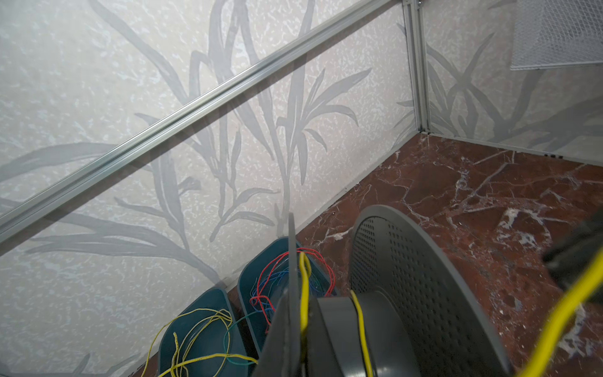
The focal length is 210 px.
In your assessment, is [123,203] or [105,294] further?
[105,294]

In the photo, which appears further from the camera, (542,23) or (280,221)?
(280,221)

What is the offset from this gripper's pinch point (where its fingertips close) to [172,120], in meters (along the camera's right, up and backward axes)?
(-0.230, 0.165, -0.288)

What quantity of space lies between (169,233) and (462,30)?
840mm

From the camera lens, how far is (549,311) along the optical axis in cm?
29.5

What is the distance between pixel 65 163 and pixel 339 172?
0.610 m

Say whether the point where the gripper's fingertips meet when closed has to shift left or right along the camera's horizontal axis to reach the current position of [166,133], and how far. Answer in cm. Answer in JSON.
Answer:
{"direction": "left", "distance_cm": 24.3}

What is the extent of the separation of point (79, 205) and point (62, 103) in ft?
0.550

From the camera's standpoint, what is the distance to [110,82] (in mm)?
361

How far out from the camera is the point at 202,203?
50.1cm

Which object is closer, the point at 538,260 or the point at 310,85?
the point at 538,260

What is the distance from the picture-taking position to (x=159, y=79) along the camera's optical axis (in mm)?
390

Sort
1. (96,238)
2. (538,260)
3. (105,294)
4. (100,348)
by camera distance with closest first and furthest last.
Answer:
(538,260) < (96,238) < (105,294) < (100,348)

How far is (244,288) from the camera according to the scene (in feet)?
1.570

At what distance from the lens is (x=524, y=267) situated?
1.116 ft

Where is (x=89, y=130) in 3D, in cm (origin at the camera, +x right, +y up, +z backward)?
(-36.7, 9.3, -36.8)

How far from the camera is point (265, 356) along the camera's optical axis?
0.204 feet

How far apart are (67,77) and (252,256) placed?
1.649 feet

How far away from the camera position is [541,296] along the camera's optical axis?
0.310 meters

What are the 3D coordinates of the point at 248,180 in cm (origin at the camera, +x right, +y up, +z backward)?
(-13.2, 1.7, -53.6)

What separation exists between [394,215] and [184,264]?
553 mm

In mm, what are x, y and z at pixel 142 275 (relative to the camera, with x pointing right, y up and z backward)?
(-364, -188, -486)

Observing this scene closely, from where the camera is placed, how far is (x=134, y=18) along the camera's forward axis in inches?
13.77

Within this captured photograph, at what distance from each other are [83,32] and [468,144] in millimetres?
843

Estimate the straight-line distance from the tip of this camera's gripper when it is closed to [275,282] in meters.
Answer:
0.449

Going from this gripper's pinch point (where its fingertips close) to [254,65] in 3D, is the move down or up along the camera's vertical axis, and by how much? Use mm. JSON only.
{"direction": "up", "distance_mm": 279}

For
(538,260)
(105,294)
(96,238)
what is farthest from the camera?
(105,294)
